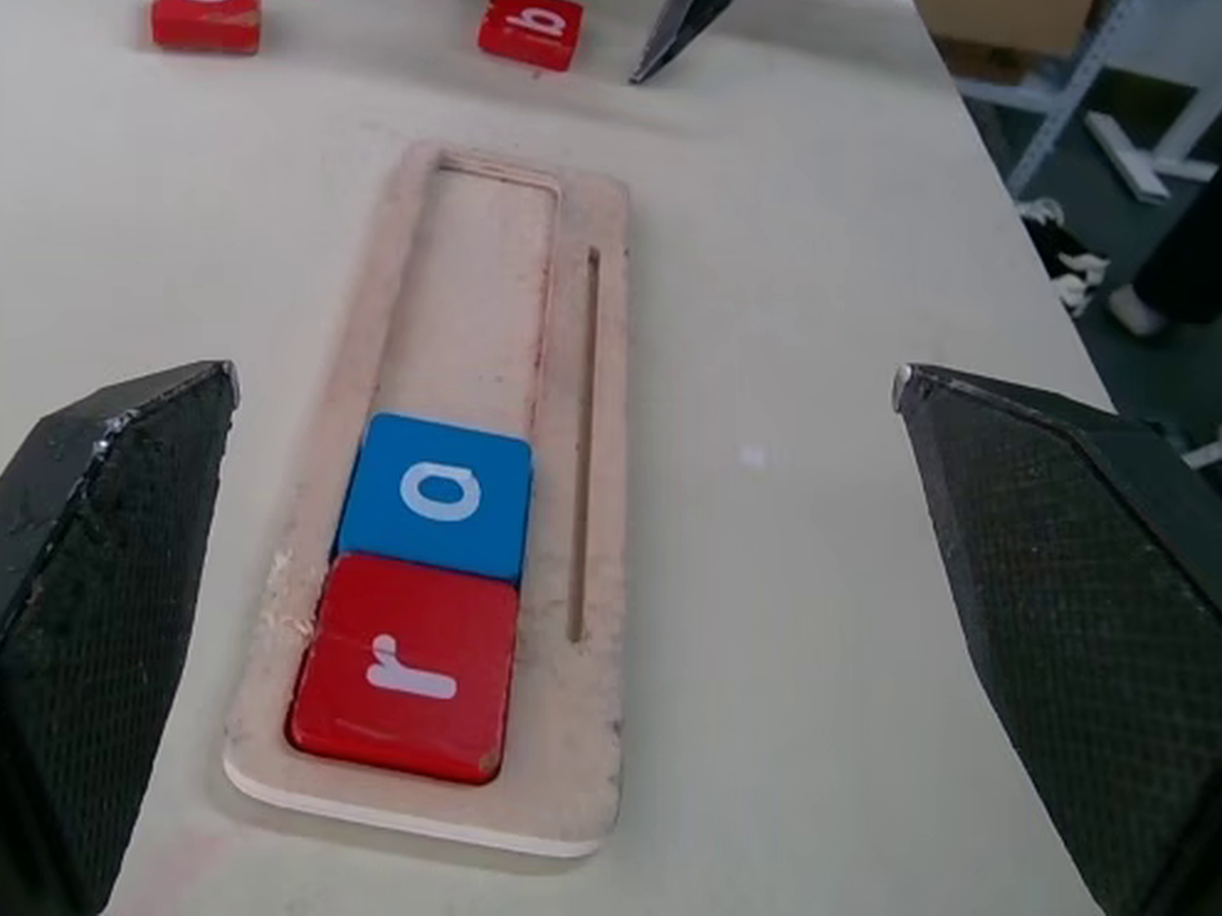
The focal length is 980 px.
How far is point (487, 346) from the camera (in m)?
0.215
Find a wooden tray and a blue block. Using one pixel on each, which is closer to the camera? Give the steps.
Wooden tray: pixel (487, 317), depth ≈ 22.1 cm
Blue block: pixel (438, 497), depth ≈ 18.0 cm
Depths: 18.0 < 22.1
Answer: blue block
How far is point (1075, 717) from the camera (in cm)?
7.3
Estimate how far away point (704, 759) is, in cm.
16.0
